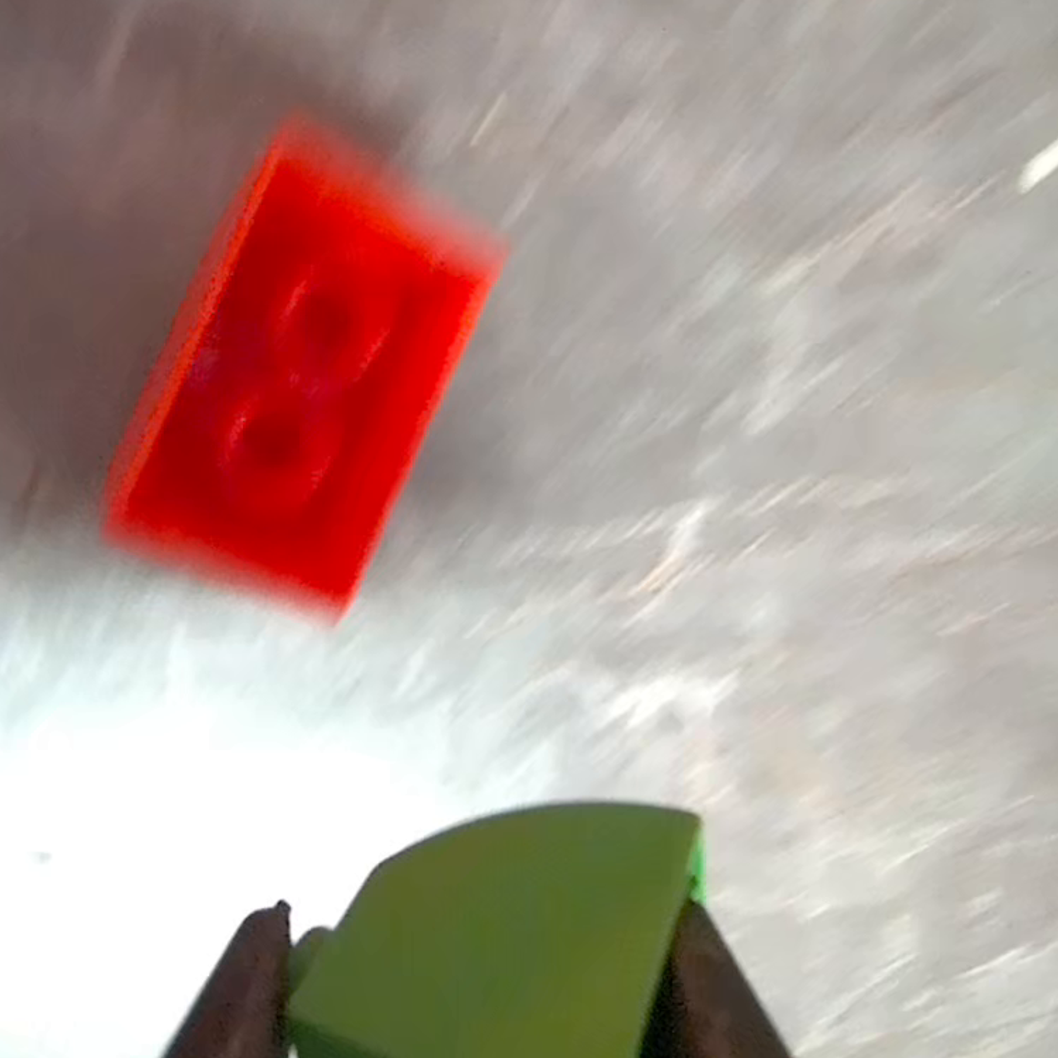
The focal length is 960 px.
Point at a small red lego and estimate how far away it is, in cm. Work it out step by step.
Position in the image: (343, 284)
Opposite edges: (180, 316), (427, 426)
Span in the image = √((427 − 180)² + (426 − 316)²) = 270 px
Physical span ≈ 3.4 cm
Distance = focal length × physical span / span in the image = 960 × 3.4 / 270 = 12.1 cm
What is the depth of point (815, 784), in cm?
19.6
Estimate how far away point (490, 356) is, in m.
0.15
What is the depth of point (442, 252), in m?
0.12
